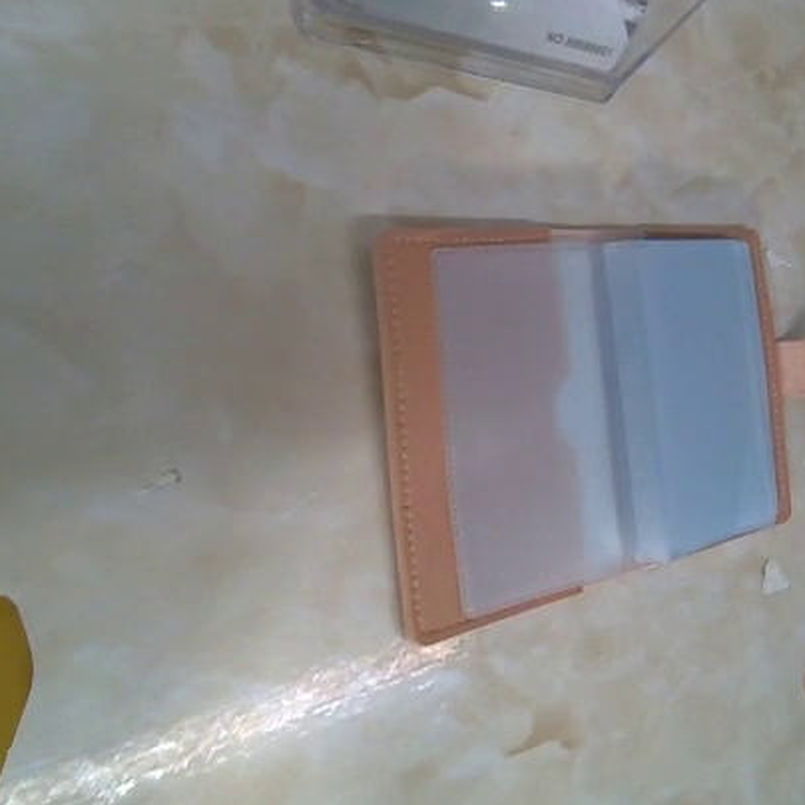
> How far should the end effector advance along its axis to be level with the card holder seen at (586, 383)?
Around 12.7 cm.
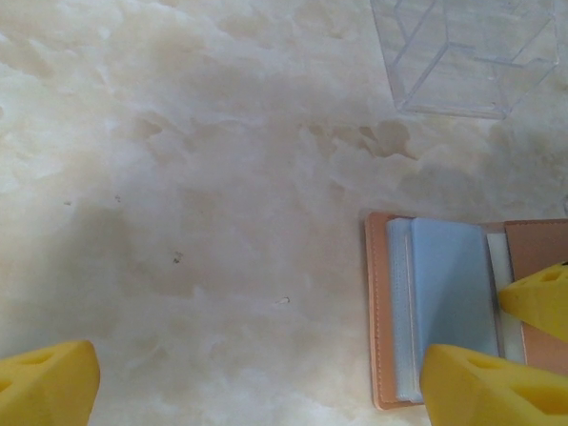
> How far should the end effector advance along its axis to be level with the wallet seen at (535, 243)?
Around 13.5 cm.
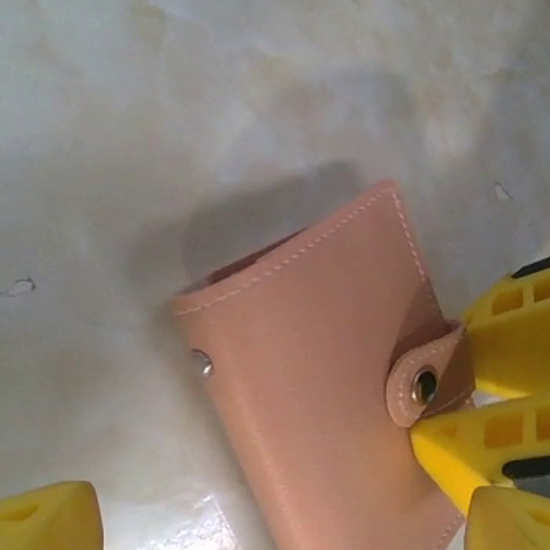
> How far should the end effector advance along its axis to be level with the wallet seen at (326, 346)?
Around 5.8 cm.
